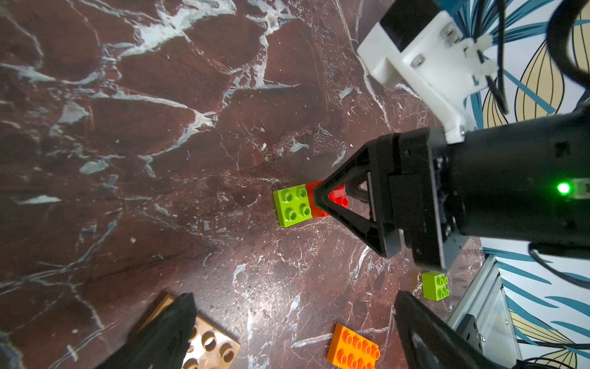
How far does the orange oblong brick seen at (353, 352) sit from the gripper fingertips, in centimeters? Roughly is fine. Leave out the unit.
17
Along the gripper's pointing direction, would the lime green square brick seen at (292, 201) lie beyond a 21 cm advance? Write 1 for yes and 0 for no.
0
